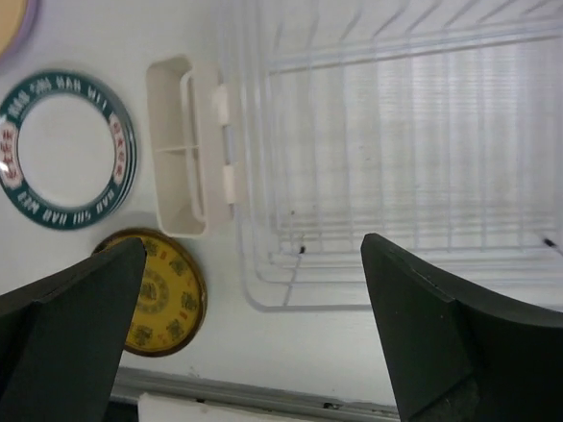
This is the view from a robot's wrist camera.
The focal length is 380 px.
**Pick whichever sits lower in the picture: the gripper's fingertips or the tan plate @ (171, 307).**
The tan plate @ (171, 307)

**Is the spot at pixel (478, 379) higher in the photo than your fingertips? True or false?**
False

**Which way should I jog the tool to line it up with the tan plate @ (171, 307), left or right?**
left

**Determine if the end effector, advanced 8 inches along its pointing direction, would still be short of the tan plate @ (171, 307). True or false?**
False

